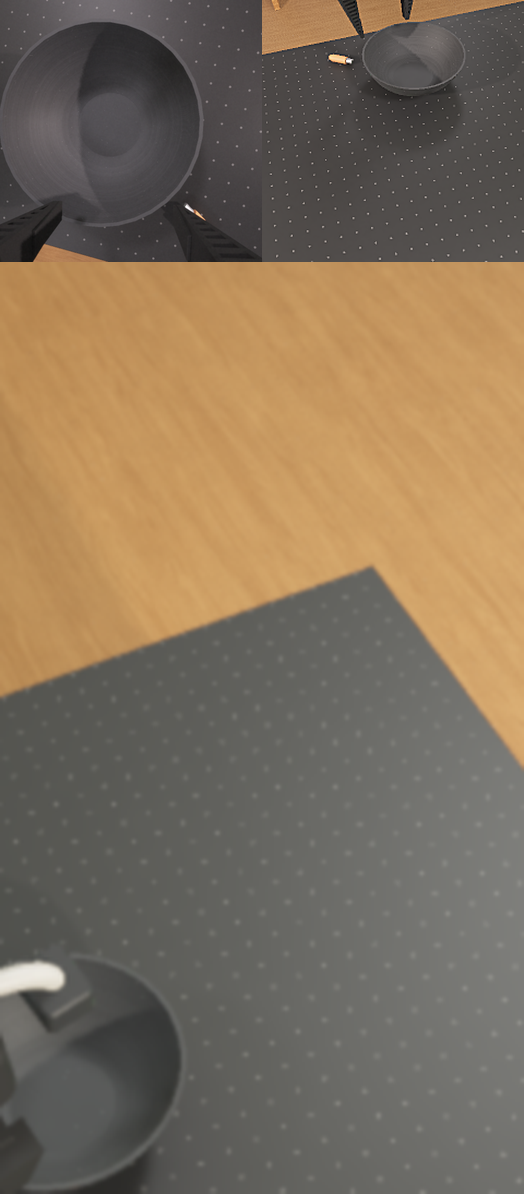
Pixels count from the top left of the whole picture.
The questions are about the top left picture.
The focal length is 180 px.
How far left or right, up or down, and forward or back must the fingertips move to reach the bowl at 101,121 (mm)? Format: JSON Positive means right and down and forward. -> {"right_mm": -25, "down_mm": -66, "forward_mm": 79}
